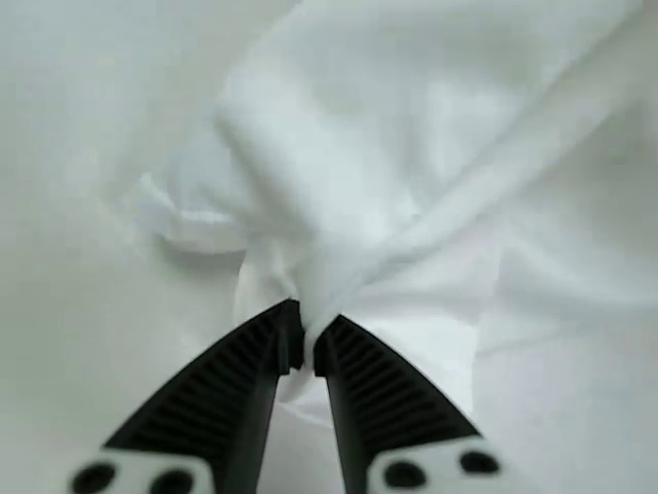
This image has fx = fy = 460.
> So how far away from us is the white shirt at (411, 154) in this picture, in millimetres?
The camera is 158mm from the white shirt at (411, 154).
> How far into the scene is the spot at (546, 448), counting from the camera, in millimetres?
Somewhere near 210mm.
> does the spot at (521, 413) sit closer to the lens than the spot at (488, 183) does
Answer yes or no.
no
> How far is the spot at (69, 360) from me, looking through this camera, in millimetres?
Its depth is about 219mm.
> Pick the farther one: the spot at (231, 266) or the spot at (242, 38).
The spot at (231, 266) sits farther back.
> Estimate the distance between the camera and the spot at (368, 150). Report lengths in millimetres.
It's about 160mm away.
> Quick check: how far is the spot at (521, 413) from the spot at (546, 448), in millimetres?
approx 22mm
